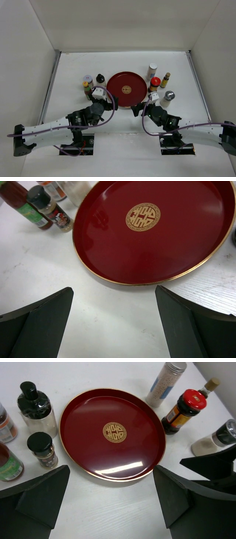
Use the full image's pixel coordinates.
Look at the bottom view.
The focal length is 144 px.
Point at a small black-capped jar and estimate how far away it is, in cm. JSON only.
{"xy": [42, 449], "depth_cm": 24.6}
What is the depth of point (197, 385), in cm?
63.5
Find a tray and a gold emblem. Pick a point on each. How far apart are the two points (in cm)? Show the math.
Tray: pixel (92, 413), depth ≈ 43.0 cm
Gold emblem: pixel (114, 432), depth ≈ 42.0 cm
Gap in the image plane ≈ 8.7 cm
Depth gap = 43.0 − 42.0 = 1.0 cm
Distance = √(gap in the image plane² + depth gap²) = √(8.7² + 1.0²) = 8.8 cm
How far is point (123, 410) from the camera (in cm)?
46.5
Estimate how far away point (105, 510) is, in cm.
32.7
